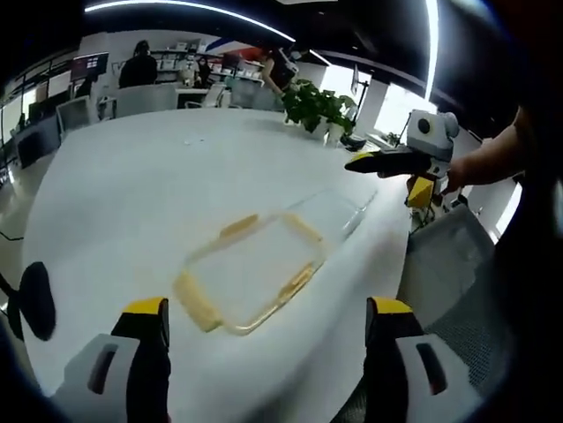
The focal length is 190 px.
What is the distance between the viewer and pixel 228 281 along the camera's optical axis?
0.19 meters

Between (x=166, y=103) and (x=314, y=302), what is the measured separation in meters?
1.58

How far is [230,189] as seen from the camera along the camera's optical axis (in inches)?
12.87

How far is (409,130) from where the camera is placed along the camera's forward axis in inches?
9.02

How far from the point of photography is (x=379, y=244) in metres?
0.32

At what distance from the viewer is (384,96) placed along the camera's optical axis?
4066mm

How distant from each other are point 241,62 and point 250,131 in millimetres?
4403

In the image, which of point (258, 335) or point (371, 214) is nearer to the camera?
point (258, 335)

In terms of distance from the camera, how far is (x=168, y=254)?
0.19 m

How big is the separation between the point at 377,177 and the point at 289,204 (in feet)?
1.73

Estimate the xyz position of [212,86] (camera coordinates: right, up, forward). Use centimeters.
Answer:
(-116.0, 212.7, 251.0)

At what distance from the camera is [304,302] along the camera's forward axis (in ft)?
0.63

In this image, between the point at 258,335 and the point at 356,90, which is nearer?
the point at 258,335

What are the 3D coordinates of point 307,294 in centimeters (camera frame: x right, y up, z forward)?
(3.1, -9.6, 20.1)

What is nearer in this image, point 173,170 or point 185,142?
point 173,170

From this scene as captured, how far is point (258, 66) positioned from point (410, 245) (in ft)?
16.79

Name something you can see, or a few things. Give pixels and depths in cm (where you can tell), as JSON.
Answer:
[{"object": "white table", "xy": [148, 194], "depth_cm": 25.4}, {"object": "clear plastic container", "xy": [255, 273]}, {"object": "grey mesh chair", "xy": [449, 246]}, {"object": "potted plant", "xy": [317, 106], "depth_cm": 74.0}]

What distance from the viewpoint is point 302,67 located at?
487.4 centimetres
